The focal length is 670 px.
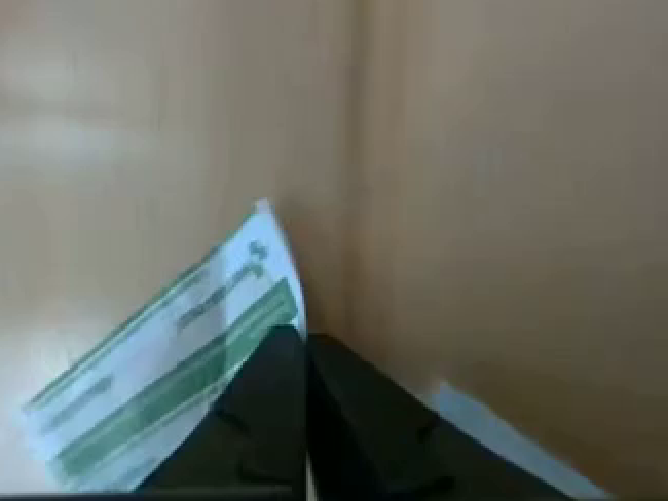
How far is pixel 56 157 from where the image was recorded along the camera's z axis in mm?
149

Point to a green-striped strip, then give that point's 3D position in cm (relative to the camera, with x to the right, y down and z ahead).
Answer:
(171, 356), at (-3.4, 2.2, 13.6)

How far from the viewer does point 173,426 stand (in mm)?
137

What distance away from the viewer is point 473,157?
0.11 meters

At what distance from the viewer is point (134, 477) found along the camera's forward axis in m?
0.14

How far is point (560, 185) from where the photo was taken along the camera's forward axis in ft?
0.34

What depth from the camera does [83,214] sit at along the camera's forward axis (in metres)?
0.15

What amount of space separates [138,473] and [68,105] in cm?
8.4

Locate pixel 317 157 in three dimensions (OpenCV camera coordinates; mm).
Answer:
(-3, -17, 119)

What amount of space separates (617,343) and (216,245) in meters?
0.07

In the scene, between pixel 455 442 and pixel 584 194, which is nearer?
pixel 455 442

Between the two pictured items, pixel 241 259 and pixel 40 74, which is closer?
pixel 241 259

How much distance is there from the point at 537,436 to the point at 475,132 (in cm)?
4.7

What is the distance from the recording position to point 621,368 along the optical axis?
0.10m

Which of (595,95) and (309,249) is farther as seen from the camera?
(309,249)

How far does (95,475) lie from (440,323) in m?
0.09

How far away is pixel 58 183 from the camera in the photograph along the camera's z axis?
149 millimetres

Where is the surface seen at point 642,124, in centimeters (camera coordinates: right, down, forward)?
(4.2, -1.7, 9.7)
